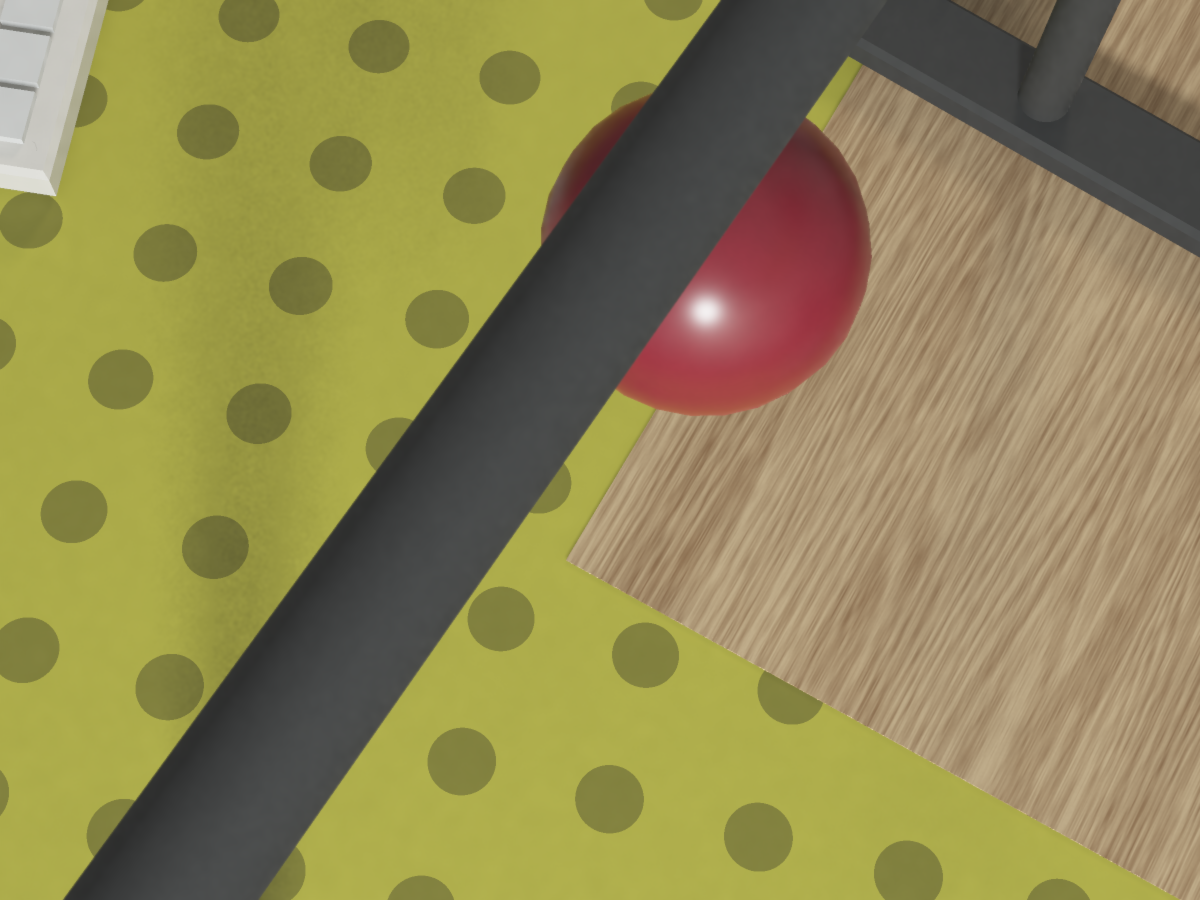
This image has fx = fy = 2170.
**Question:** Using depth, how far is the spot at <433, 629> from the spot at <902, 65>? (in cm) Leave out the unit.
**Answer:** 46.8

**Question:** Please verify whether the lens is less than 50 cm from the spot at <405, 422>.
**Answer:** No.

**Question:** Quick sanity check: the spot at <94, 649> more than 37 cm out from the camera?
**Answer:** Yes.

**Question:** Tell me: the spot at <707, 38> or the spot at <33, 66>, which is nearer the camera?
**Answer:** spot at <707, 38>

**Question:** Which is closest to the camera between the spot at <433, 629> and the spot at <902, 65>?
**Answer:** spot at <433, 629>

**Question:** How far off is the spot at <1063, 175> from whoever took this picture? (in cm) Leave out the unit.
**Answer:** 65.6

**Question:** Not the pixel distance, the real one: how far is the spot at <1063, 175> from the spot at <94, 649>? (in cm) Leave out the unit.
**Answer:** 31.7

